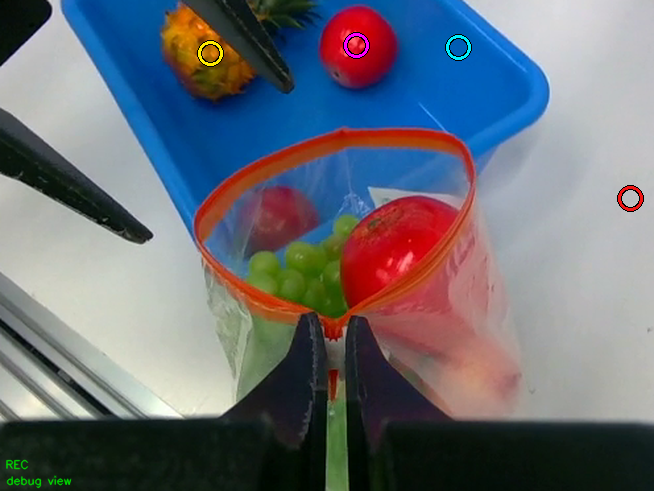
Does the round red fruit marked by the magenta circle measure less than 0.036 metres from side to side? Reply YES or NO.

NO

